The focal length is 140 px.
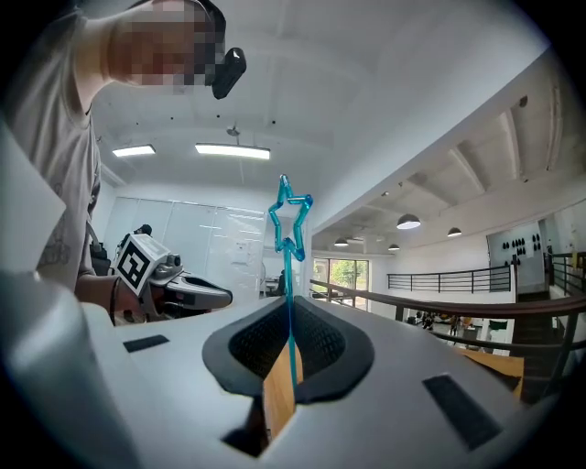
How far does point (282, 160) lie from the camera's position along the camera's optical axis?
3.002 metres

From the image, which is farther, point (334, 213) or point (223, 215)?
point (223, 215)

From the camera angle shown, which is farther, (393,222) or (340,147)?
(393,222)

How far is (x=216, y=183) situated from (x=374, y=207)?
4.753 metres

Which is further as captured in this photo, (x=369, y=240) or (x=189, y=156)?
(x=369, y=240)

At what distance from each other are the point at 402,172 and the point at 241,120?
264.9 cm

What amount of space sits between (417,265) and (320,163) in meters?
6.156

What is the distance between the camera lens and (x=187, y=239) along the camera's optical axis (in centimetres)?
242.7

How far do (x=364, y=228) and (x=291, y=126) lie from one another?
5235 mm

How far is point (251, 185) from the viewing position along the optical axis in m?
2.981

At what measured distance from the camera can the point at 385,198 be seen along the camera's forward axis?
3.873 metres

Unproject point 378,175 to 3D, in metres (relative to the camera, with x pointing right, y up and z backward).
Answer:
(0.900, 0.596, -1.279)

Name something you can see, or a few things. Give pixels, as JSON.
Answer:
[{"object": "star stick", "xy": [290, 275]}]

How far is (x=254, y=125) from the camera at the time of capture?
7.042 ft

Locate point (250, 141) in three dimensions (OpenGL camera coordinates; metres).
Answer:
(-0.881, 1.822, -2.446)

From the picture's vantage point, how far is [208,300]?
182 mm

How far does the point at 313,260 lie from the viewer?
604.0 centimetres

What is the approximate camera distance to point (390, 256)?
6.201 meters
